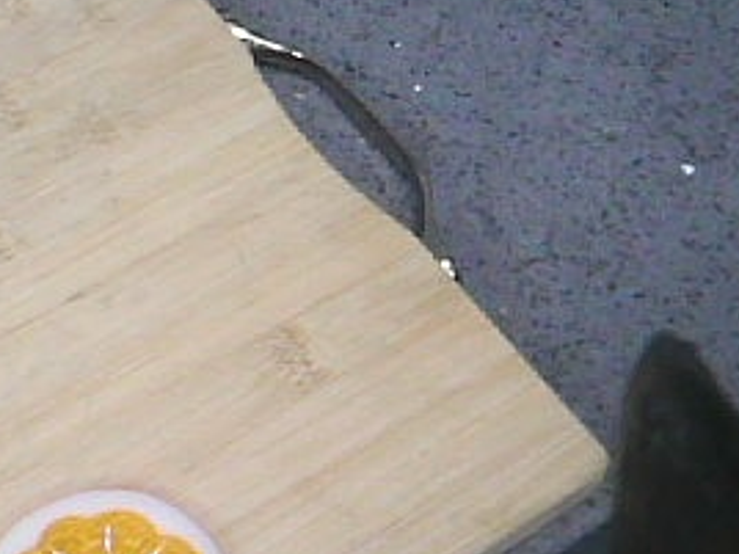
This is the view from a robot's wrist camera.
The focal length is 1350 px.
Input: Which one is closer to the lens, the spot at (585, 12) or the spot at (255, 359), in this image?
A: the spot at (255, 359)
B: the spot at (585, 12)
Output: A
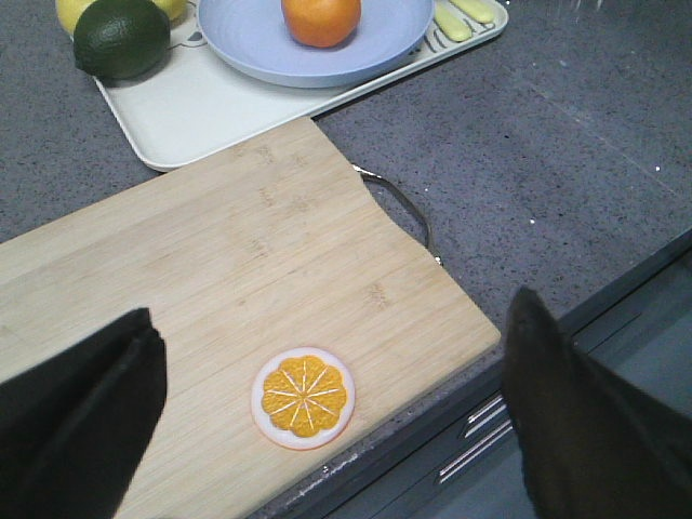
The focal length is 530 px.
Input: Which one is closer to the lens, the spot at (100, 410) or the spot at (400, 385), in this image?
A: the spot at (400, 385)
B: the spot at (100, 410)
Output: B
